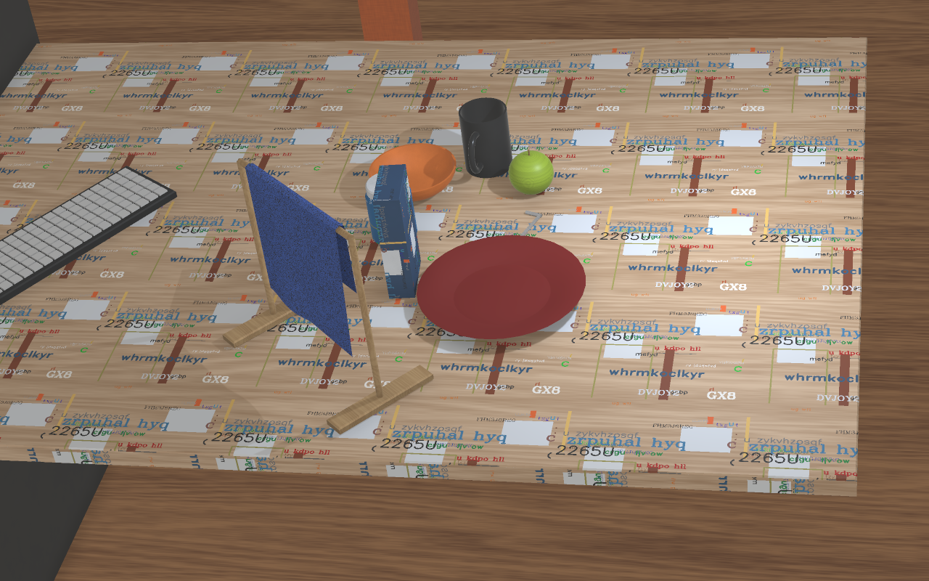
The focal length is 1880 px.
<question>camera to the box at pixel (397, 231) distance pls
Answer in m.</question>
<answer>2.67</answer>
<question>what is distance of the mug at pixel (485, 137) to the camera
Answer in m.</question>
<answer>2.92</answer>
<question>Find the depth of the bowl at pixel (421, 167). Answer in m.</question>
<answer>3.00</answer>
